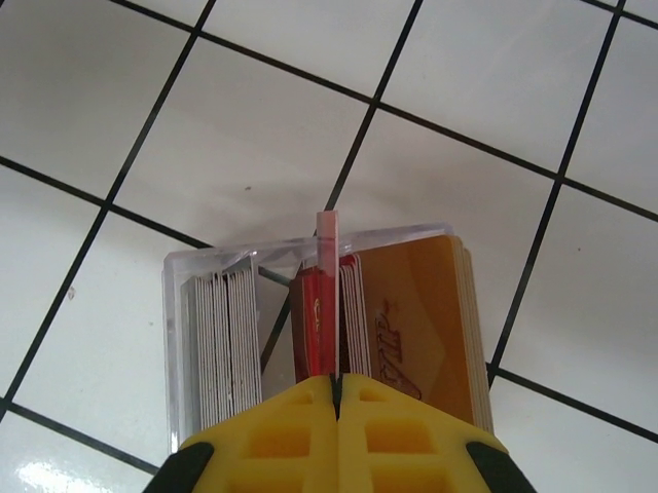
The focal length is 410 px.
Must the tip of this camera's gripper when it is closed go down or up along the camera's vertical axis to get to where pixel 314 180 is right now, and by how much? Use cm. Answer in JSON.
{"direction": "up", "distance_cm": 6.9}

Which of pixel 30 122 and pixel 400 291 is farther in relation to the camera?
pixel 30 122

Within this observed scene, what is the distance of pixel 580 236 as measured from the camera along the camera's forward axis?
0.198 meters

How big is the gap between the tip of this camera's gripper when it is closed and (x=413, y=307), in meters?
0.048

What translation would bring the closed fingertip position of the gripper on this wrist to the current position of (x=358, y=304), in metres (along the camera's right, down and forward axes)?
(0.007, -0.018, 0.032)

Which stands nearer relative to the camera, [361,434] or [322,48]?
[361,434]

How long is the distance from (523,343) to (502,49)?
150mm

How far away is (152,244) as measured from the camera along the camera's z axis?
0.193m

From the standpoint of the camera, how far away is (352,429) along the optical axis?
2.64 inches

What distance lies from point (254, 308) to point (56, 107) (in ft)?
0.522

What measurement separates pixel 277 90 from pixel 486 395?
0.167m

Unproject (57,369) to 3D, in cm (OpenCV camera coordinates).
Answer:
(-12.5, 5.4, 18.5)

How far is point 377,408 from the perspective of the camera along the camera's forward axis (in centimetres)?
7.4

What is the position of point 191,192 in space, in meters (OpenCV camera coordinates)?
(-0.067, -0.028, 0.197)

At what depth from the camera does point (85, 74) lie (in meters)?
0.204

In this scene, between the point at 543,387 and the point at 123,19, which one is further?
the point at 123,19

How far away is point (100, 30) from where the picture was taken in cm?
20.7

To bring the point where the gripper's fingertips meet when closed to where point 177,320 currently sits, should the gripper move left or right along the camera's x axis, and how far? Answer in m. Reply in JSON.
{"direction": "left", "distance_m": 0.072}

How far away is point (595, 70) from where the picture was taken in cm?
21.0

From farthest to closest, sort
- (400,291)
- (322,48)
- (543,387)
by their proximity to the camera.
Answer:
1. (322,48)
2. (543,387)
3. (400,291)

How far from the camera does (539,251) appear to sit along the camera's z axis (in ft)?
0.644

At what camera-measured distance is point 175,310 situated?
188mm

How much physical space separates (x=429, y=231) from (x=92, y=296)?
0.163 metres

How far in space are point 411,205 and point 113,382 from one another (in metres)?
0.162

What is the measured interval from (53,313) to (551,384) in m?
0.235

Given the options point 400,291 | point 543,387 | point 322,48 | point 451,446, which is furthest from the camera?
point 322,48

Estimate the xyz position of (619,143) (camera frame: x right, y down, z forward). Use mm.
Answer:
(148, -55, 205)
